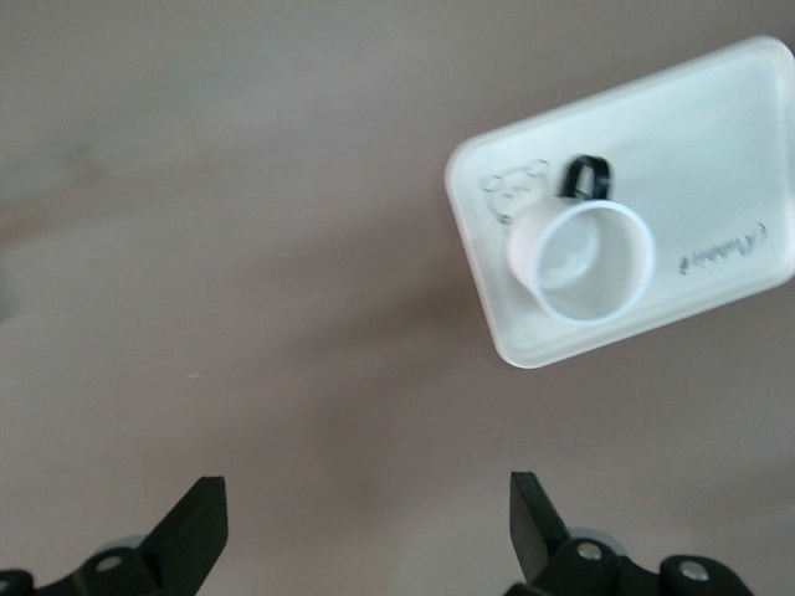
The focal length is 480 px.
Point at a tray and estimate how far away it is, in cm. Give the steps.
Pixel: (733, 137)
Opposite edges: (607, 92), (684, 316)
Span in pixels = sqrt((684 - 607)^2 + (316 - 92)^2) = 237 px
Actual span ≈ 22.6 cm
Distance = focal length * actual span / span in pixels = 480 * 22.6 / 237 = 45.8 cm
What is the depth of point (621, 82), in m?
0.402
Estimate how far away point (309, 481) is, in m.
0.492
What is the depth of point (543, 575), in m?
0.098
